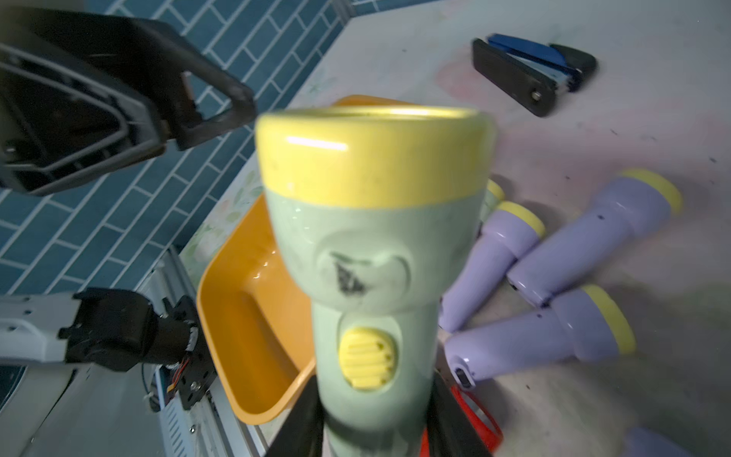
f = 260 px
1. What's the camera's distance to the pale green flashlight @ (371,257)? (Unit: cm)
Around 5.3 cm.
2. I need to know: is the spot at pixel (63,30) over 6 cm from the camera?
yes
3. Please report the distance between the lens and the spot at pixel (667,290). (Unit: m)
Maybe 0.188 m.
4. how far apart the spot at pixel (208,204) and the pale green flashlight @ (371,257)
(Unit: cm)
73.1 cm or so.
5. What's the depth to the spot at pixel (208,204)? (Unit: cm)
Estimated at 66.2 cm.
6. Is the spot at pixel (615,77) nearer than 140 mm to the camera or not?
no
